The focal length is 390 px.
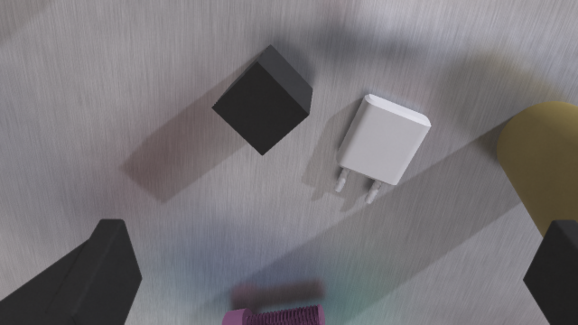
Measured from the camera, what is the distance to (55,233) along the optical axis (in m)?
0.267

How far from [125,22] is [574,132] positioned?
21.1 centimetres

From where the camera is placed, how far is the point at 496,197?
22.3cm

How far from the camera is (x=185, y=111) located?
21.8 centimetres

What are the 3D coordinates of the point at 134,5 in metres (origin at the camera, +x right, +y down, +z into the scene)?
(-0.077, -0.078, 0.195)

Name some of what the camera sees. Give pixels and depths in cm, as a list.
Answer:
- bolt [278,318]: 26.3 cm
- block [265,101]: 16.8 cm
- charger [380,143]: 20.0 cm

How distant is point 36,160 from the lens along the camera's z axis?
24.2 cm

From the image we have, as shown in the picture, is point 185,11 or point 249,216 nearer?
point 185,11

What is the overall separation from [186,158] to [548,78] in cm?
19.5

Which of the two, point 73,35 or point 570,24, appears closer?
point 570,24

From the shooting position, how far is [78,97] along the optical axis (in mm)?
220

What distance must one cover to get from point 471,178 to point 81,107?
0.733ft

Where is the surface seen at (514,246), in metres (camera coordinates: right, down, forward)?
(0.136, 0.050, 0.236)

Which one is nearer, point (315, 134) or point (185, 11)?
point (185, 11)

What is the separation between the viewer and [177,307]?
0.287m

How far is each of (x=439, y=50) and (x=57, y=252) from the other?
0.276 meters

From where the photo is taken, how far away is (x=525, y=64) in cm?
19.0

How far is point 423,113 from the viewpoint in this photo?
0.205 metres
